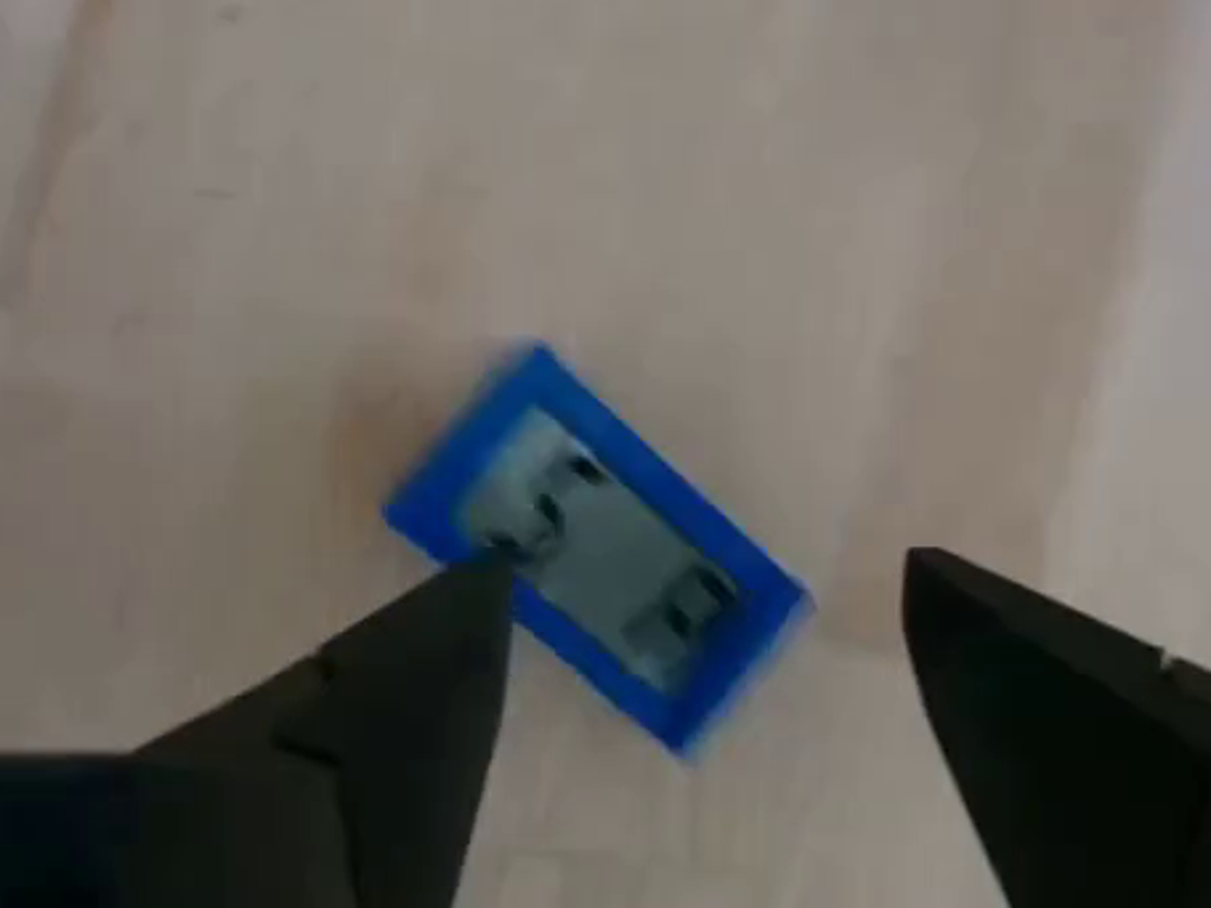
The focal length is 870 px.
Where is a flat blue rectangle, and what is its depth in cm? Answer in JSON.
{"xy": [596, 548], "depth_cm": 13.5}
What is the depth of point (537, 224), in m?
0.14
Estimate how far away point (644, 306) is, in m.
0.15
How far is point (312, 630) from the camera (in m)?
0.14
